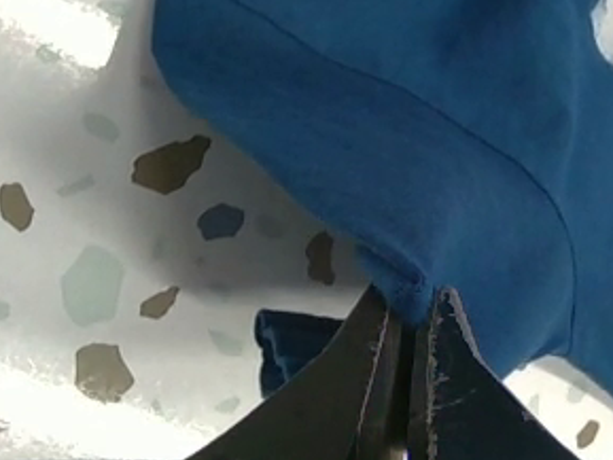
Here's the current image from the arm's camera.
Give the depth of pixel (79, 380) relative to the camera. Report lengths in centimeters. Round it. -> 27 centimeters
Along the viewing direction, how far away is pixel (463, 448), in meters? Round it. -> 0.08 meters
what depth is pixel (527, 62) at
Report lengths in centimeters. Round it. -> 31 centimeters
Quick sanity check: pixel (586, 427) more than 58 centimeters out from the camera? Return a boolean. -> false
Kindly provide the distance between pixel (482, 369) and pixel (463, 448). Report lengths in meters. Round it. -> 0.02 meters
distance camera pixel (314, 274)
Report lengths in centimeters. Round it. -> 30 centimeters
